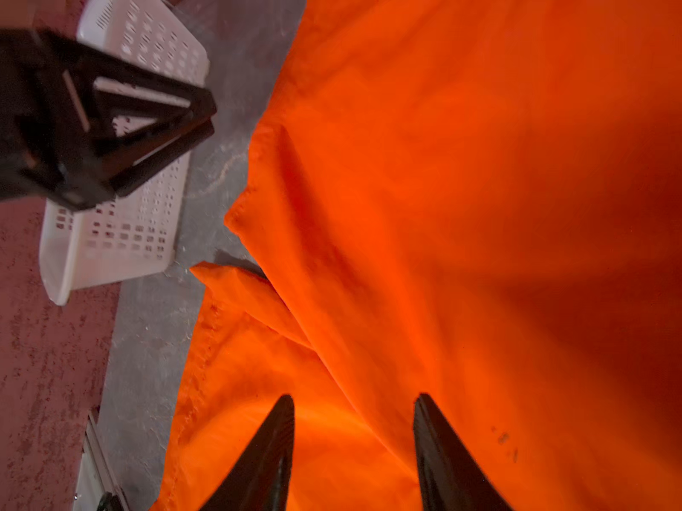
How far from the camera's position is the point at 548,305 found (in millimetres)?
114

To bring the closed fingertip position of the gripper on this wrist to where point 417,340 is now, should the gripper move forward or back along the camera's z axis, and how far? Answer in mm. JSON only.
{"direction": "forward", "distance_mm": 56}

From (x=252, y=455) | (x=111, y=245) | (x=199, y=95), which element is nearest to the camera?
(x=252, y=455)

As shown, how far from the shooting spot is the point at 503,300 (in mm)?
125

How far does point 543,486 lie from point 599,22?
0.557 ft

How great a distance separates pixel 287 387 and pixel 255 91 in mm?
265

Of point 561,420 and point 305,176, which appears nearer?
point 561,420

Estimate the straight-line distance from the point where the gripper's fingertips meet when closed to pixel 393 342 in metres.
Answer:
0.07

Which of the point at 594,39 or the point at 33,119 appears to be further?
the point at 33,119

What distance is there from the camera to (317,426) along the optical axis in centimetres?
18.6

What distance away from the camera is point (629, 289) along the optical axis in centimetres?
9.9

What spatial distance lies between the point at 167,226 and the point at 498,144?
37.9 cm

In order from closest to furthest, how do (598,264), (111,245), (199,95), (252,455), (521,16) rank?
(252,455) → (598,264) → (521,16) → (199,95) → (111,245)

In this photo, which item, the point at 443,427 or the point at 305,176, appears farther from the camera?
the point at 305,176

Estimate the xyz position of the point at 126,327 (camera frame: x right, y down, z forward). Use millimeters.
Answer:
(-354, 112, 490)

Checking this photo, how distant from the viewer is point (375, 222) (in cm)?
17.1

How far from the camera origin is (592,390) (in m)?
0.10

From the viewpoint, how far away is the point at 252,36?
1.010 feet

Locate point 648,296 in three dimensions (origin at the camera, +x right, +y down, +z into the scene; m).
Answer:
(0.106, 0.013, 0.096)

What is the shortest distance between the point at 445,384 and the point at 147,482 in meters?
0.44

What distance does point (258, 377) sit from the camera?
233 mm

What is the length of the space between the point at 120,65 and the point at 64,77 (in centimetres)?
2.9

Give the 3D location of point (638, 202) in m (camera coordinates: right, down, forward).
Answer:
(0.107, -0.018, 0.099)

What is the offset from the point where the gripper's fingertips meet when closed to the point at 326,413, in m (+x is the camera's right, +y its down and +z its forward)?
(-0.011, 0.045, 0.088)

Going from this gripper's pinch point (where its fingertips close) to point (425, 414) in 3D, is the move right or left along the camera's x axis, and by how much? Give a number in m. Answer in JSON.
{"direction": "right", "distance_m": 0.022}

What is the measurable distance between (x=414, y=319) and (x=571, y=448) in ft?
0.25

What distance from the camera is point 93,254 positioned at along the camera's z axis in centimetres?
30.5
